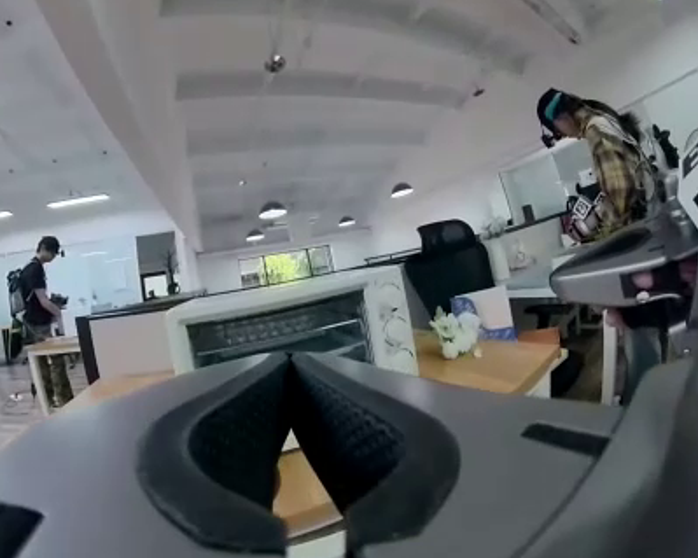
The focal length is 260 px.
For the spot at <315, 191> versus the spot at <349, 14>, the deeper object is the spot at <315, 191>.
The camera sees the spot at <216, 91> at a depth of 253cm.
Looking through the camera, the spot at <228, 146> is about 380cm away.
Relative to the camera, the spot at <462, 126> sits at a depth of 501cm.
